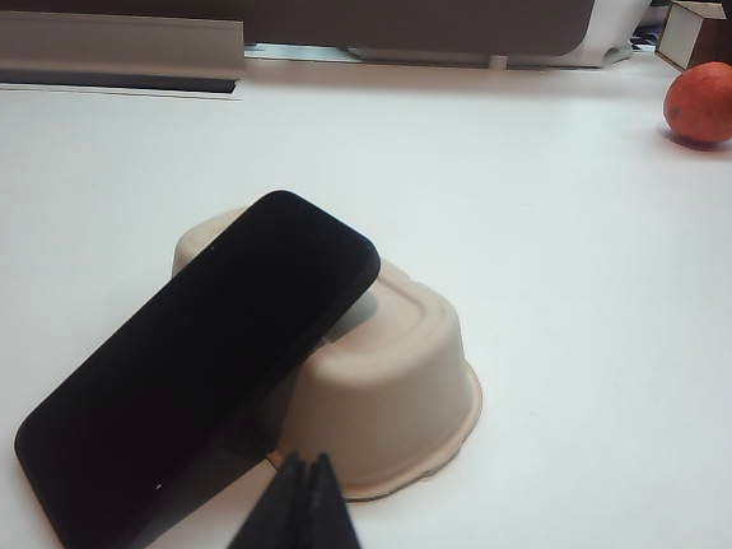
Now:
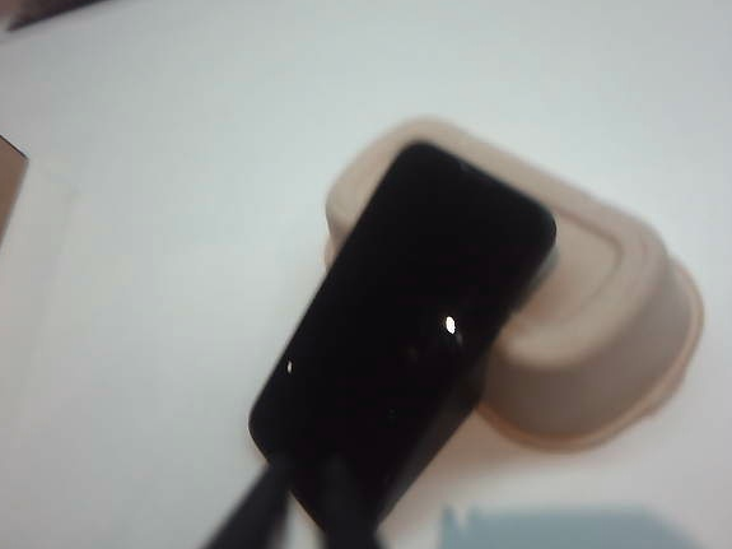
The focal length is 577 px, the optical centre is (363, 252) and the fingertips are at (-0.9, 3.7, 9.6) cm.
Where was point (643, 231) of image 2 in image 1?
[443, 301]
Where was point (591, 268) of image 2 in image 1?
[399, 320]
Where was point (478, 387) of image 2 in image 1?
[274, 433]
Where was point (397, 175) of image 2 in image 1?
[255, 212]
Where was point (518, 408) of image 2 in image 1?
[311, 441]
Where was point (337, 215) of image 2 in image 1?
[187, 249]
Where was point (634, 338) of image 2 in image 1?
[424, 381]
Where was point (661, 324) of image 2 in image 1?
[447, 383]
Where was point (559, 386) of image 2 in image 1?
[355, 412]
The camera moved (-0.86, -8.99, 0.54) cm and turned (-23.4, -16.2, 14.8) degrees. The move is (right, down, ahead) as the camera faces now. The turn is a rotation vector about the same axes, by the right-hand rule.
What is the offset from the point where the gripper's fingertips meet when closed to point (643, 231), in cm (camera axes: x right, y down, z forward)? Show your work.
Same point in image 1: (443, 301)
Lens distortion: small
Without the rotation = (443, 301) rotated by (23.4, 16.2, -14.8) degrees = (610, 3)
Shift in y = 3 - 231 = -228 px
Pixels from centre = 3 - 252 = -249 px
Depth = (focal length · move down - pixels from centre · move ahead) / shift = (577 · (-8.99) - (-249) · 0.54) / (-228) = (-5187.23 - (-134.46)) / (-228) = -5052.77 / (-228) = 22.2 cm
Right of the camera = (x - centre x) · depth / focal length = (643 - 363) · 22.2 / 577 = 10.8 cm
Down from the camera = (y - centre y) · depth / focal length = (231 - 252) · 22.2 / 577 = -0.8 cm
Offset = (right, down, depth) - fingertips = (10.8, -0.8, 22.2) - (-0.9, 3.7, 9.6) = (11.7, -4.5, 12.6) cm
Would closing now pinch that exact spot? no
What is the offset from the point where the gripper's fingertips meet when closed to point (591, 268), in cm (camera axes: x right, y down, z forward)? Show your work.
Same point in image 1: (399, 320)
Lens distortion: small
Without the rotation = (399, 320) rotated by (23.4, 16.2, -14.8) degrees = (562, 41)
Shift in y = 41 - 268 = -227 px
Pixels from centre = 41 - 252 = -211 px
Depth = (focal length · move down - pixels from centre · move ahead) / shift = (577 · (-8.99) - (-211) · 0.54) / (-227) = (-5187.23 - (-113.94)) / (-227) = -5073.29 / (-227) = 22.3 cm
Right of the camera = (x - centre x) · depth / focal length = (591 - 363) · 22.3 / 577 = 8.8 cm
Down from the camera = (y - centre y) · depth / focal length = (268 - 252) · 22.3 / 577 = 0.6 cm
Offset = (right, down, depth) - fingertips = (8.8, 0.6, 22.3) - (-0.9, 3.7, 9.6) = (9.7, -3.1, 12.7) cm
Would closing now pinch that exact spot? no
